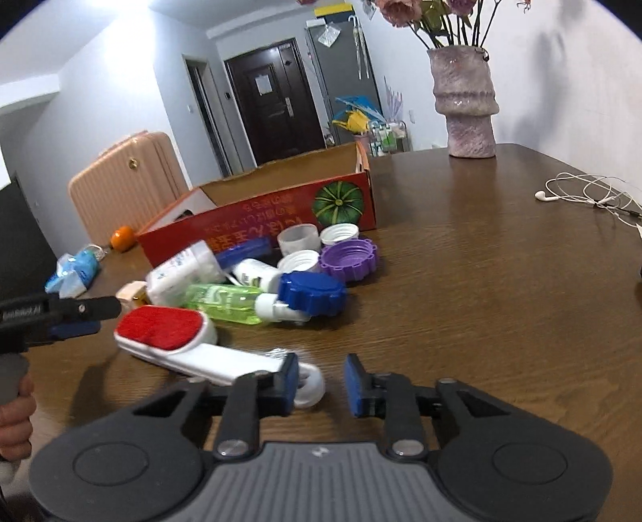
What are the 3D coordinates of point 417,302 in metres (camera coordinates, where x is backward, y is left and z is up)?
(-0.225, -0.074, -0.012)

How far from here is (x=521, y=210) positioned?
0.304 meters

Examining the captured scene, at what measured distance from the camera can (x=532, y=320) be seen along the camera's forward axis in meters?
0.176

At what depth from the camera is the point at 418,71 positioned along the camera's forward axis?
121.2 cm

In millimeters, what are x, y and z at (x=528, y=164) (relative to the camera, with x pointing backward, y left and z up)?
(-443, -400, 240)

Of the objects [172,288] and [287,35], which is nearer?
[172,288]

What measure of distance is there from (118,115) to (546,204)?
134.23 inches

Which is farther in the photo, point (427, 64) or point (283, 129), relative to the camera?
point (283, 129)

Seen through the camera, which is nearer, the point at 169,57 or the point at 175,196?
the point at 175,196

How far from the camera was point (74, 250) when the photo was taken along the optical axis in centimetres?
300.3

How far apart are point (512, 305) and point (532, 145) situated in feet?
2.049

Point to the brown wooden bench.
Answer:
(482, 301)

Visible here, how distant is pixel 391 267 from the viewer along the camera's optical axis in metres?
0.273

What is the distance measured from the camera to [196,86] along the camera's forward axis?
2945 mm

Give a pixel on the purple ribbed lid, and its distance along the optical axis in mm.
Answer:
(349, 261), 269 mm

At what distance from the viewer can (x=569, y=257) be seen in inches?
8.35

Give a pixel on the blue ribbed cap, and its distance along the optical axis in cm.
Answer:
(313, 293), 21.1 cm

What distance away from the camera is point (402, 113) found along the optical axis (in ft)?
5.987

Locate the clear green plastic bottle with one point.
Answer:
(221, 301)

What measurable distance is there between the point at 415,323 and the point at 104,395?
0.945 ft

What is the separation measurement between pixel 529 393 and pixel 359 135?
273.7 centimetres
